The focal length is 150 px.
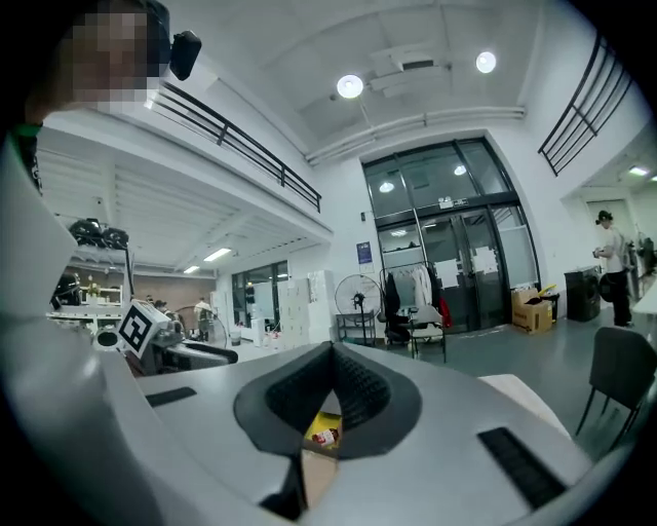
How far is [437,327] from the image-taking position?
240.2 cm

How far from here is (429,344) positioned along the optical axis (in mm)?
2495

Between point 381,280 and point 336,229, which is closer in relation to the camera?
point 381,280

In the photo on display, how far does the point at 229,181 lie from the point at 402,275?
338.6cm

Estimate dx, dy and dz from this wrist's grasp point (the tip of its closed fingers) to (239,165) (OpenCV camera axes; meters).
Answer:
(-1.130, -1.287, 1.467)

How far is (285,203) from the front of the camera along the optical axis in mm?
2409

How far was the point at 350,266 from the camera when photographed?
11.532 feet

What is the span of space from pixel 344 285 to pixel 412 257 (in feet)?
5.74

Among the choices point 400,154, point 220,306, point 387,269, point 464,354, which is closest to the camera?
point 464,354

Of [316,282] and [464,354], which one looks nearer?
[464,354]

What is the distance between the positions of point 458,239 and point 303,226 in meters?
3.31

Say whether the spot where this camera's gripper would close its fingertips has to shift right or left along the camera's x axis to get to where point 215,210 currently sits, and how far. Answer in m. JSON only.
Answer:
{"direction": "left", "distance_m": 1.980}

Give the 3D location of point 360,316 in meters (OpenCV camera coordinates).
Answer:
(0.557, 0.975, 2.814)

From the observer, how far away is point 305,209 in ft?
9.03

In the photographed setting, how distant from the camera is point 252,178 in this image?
173.6 centimetres

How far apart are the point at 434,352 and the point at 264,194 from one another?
3.69 metres

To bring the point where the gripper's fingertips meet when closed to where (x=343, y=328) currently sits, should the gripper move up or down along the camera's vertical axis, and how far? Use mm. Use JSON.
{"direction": "down", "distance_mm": 1360}

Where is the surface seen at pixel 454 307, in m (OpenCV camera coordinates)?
(2.642, 0.914, 2.766)

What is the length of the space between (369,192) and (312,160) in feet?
6.27

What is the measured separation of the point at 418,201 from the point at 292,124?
13.010 ft

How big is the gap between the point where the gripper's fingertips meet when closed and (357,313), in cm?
290.0

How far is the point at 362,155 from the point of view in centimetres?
368.5

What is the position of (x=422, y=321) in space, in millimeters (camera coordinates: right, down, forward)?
(1527, 937, 2304)

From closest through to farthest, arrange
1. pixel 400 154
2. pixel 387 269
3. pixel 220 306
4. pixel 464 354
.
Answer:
pixel 464 354 < pixel 387 269 < pixel 400 154 < pixel 220 306

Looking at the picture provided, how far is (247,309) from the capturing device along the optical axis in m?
5.39

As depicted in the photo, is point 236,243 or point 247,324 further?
point 247,324

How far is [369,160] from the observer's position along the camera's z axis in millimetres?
3871
